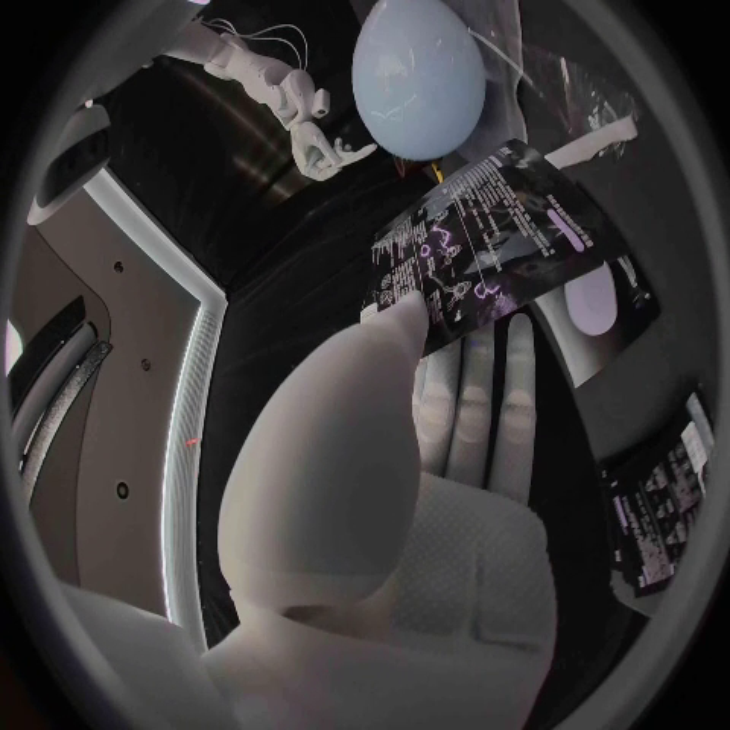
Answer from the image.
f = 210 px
Camera distance of the surface at (x=196, y=368), in cm? Format: JSON
Answer:
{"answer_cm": 118.0}
What depth would a depth sensor at the camera report for the surface at (x=206, y=368), in cm? Format: JSON
Answer:
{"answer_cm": 124.4}
The surface at (x=286, y=323) or the surface at (x=231, y=318), which one's closer? Format: JSON
Answer:
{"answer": "surface at (x=286, y=323)"}
Can you tell how far the surface at (x=247, y=397) is from the camera, in cm? Format: JSON
Answer:
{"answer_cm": 101.4}
What's the camera's distance to the surface at (x=201, y=408), in cm? Format: JSON
Answer:
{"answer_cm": 113.0}
What's the distance to the surface at (x=288, y=317) from the camera position, in cm? Format: JSON
Answer:
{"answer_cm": 106.0}
